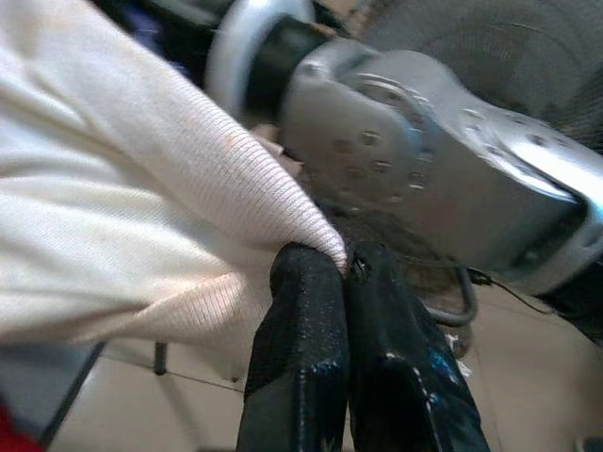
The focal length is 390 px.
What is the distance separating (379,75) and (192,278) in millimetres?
91

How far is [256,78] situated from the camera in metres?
0.148

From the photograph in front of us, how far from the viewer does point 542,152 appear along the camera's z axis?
0.433 feet

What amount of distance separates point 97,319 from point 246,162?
0.221 feet

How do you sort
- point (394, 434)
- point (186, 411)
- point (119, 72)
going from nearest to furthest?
point (394, 434) < point (119, 72) < point (186, 411)

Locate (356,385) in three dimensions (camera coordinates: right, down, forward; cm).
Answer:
(0.9, 2.7, 6.3)

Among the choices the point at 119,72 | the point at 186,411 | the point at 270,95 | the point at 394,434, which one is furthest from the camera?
the point at 186,411

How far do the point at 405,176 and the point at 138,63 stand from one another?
0.307ft

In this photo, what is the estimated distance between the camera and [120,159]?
0.367 feet

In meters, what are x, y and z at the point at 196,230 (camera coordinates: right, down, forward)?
(-0.031, 0.001, 0.109)

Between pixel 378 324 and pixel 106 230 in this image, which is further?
pixel 106 230

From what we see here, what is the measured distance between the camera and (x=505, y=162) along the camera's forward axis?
5.00 inches

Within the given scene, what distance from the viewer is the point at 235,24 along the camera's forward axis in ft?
0.452

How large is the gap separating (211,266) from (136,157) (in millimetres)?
38

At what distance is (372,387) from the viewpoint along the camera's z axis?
6.1 centimetres

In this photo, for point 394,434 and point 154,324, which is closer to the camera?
point 394,434

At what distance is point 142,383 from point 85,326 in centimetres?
84.9

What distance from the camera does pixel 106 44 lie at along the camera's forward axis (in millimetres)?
108

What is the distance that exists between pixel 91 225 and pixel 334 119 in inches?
3.46

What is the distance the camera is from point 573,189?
4.96 inches

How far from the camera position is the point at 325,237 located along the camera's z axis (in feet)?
0.284

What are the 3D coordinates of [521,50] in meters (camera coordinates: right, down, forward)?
(0.229, -0.187, 0.397)

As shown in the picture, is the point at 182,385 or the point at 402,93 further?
the point at 182,385
